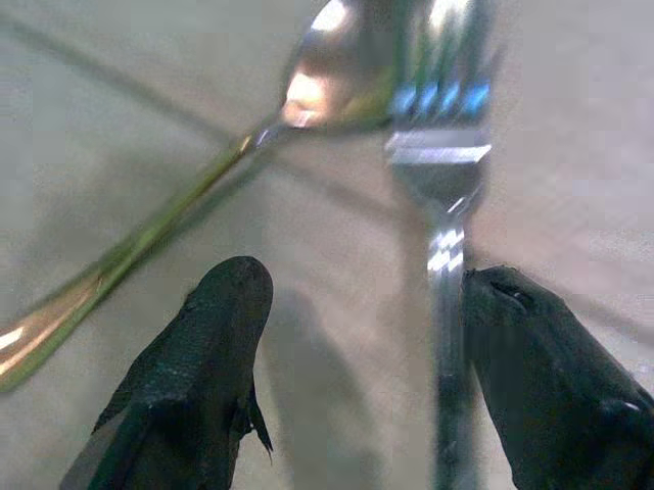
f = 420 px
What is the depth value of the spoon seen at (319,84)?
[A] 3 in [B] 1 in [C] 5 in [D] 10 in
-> C
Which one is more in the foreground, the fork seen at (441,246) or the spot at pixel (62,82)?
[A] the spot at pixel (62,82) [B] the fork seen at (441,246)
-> B
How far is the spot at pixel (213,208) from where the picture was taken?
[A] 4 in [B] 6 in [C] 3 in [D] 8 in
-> B
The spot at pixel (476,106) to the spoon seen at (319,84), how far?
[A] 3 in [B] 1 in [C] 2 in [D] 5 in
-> C
